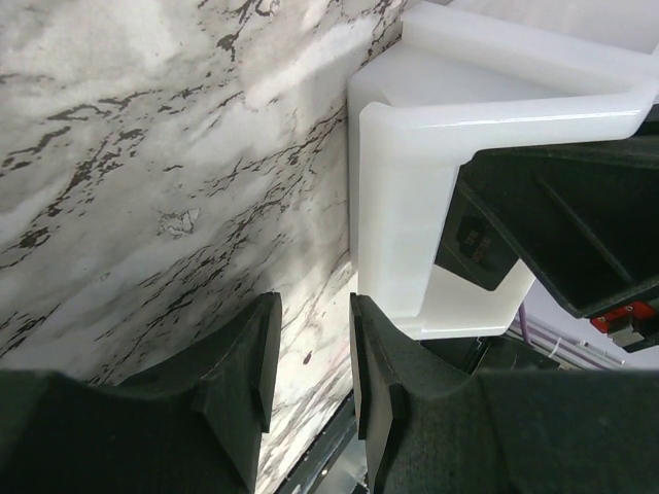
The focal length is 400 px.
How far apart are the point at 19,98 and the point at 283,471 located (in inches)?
11.96

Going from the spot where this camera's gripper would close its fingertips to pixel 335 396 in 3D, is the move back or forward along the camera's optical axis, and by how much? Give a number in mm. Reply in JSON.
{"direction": "forward", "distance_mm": 169}

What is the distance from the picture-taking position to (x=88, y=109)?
0.07 m

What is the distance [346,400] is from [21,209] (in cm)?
34.3

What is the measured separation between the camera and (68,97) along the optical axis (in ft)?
0.22

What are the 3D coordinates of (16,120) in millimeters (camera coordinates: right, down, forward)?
(-49, -20, 62)

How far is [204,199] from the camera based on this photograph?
0.334 feet

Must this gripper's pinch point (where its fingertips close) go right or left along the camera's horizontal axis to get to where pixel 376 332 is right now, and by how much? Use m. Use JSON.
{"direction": "right", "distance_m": 0.018}

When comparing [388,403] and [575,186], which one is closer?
[388,403]

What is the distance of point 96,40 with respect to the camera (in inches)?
2.57

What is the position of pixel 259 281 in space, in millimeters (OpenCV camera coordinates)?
(-26, 10, 143)

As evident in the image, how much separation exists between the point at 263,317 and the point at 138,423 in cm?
7.3

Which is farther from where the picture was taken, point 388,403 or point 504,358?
point 504,358

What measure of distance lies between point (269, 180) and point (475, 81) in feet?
0.22

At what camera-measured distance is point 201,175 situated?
0.10m

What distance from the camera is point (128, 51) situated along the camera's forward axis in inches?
2.76

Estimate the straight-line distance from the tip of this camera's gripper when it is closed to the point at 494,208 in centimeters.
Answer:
7.5

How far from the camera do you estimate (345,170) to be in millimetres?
157

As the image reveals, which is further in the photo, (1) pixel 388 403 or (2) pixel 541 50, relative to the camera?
(2) pixel 541 50

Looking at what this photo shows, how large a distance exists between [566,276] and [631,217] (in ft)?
0.10

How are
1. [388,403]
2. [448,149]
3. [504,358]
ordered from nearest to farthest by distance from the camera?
[388,403] < [448,149] < [504,358]

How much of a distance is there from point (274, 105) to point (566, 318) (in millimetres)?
768

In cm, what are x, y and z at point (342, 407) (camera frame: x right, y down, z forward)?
(0.9, 14.2, 36.8)

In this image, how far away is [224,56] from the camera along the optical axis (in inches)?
3.42

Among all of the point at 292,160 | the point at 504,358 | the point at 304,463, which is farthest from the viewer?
the point at 504,358

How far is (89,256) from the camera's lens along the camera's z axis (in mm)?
83

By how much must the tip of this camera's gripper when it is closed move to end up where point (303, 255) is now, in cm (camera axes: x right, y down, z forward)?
(-0.5, -1.7, 1.2)
